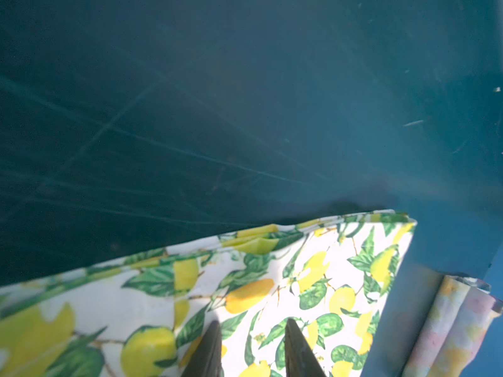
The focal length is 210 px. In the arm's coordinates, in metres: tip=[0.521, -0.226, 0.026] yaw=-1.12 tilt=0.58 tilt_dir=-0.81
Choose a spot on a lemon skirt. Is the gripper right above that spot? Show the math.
Lemon skirt: pixel (150, 303)
Spot straight below the gripper: (254, 315)
Offset right in the image ~ -0.039 m
Offset up in the image ~ 0.025 m
Image right, in the arm's axes = (cos(yaw), sin(yaw)) = (cos(-1.12), sin(-1.12)) = (0.436, -0.900)
Image up, in the arm's axes = (-sin(yaw), cos(yaw)) = (0.900, 0.436)
Move = offset right * image right + offset up * image up = -0.039 * (0.436, -0.900) + 0.025 * (0.900, 0.436) = (0.005, 0.046) m
New position = tip + move = (0.521, -0.226) + (0.005, 0.046) = (0.526, -0.180) m
Distance to move = sqrt(0.005**2 + 0.046**2) = 0.046 m
Lined up (within 0.02 m)? 0.046 >= 0.02, so no
